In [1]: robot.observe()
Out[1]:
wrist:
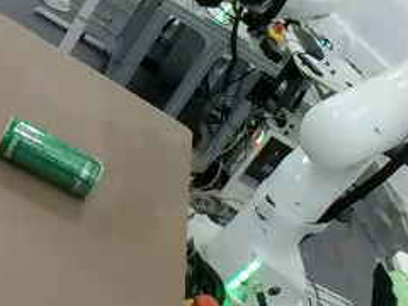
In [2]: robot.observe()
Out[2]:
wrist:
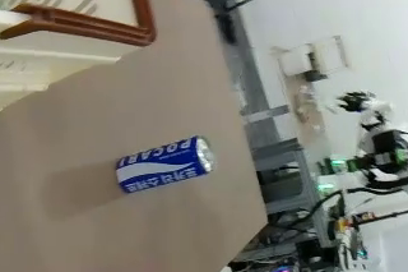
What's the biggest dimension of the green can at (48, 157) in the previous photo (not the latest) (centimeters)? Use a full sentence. Taking its longest dimension, the green can at (48, 157) in the previous photo (not the latest) measures about 12.8 cm.
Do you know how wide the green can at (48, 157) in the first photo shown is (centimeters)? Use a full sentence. Side to side, the width of the green can at (48, 157) in the first photo shown is about 5.5 cm.
